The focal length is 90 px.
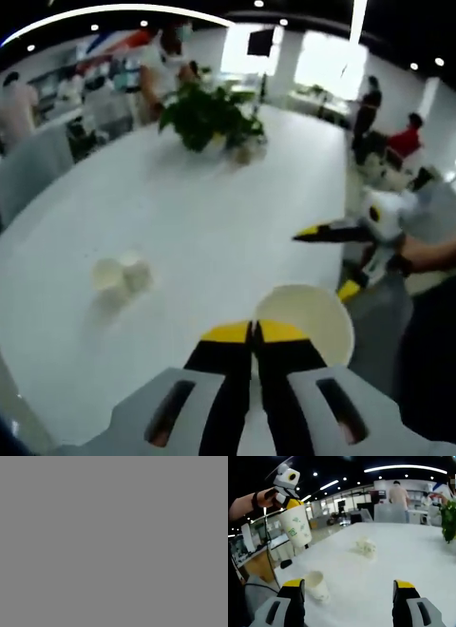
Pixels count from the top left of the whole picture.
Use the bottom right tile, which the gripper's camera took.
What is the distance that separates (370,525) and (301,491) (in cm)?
493.5

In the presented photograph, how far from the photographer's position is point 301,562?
50.0cm

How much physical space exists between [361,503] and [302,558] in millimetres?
4927

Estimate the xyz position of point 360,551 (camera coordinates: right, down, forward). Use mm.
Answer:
(106, 58, 490)

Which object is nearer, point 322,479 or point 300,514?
point 300,514

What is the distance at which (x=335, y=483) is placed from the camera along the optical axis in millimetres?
4414

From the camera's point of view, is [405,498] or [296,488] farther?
[296,488]

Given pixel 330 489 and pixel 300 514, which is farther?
pixel 330 489

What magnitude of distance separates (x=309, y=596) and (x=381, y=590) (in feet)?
0.811

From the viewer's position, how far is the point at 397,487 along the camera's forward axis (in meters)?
1.642

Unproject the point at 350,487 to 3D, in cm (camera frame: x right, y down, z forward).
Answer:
(47.9, -348.5, 487.9)

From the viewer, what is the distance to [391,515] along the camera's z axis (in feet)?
3.176

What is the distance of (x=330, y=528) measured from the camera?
4806 mm

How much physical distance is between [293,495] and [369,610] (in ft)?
1.300

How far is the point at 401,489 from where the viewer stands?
158.7cm

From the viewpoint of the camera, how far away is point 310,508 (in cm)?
521.9

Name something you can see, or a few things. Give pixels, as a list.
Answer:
- desk [257,561]

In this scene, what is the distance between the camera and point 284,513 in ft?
0.441
